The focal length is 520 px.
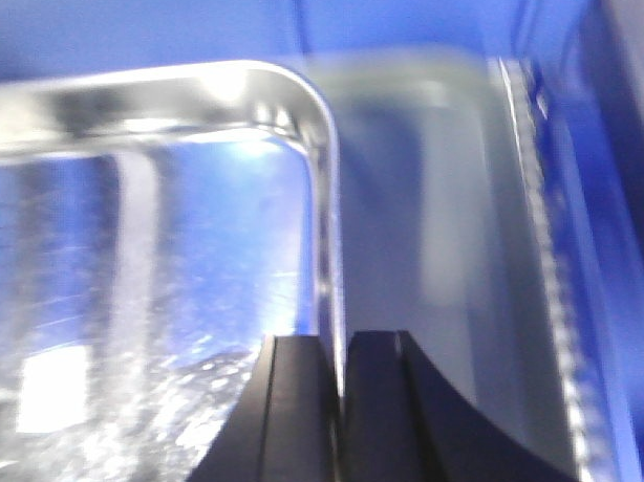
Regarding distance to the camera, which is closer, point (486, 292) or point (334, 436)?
point (334, 436)

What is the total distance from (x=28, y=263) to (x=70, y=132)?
0.068 metres

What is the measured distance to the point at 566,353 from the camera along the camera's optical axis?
21.0cm

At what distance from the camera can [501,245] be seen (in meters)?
0.216

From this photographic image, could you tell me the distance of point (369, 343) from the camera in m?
0.105

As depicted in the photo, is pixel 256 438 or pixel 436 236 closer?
pixel 256 438

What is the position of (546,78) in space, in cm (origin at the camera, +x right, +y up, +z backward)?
(10.4, 7.6, -23.9)

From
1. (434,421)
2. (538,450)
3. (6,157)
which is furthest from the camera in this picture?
(6,157)

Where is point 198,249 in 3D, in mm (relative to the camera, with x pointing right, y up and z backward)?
(-58, -4, -244)

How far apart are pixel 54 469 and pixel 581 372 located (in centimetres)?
22.1

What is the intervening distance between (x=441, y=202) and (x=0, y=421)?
0.216 meters

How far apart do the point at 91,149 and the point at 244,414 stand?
0.218 meters

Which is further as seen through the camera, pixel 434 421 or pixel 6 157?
pixel 6 157

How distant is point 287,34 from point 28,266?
17.0cm

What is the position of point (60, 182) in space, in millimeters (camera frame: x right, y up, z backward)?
(-131, 29, -261)

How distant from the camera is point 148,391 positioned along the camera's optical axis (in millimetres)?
228

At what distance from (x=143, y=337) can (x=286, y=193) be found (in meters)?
0.093

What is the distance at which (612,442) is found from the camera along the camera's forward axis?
200mm

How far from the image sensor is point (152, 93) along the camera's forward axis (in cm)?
24.8

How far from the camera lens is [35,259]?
255 millimetres

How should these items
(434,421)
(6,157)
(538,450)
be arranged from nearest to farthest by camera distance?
1. (434,421)
2. (538,450)
3. (6,157)

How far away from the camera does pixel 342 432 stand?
0.292 ft

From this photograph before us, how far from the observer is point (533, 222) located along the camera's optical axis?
0.706ft
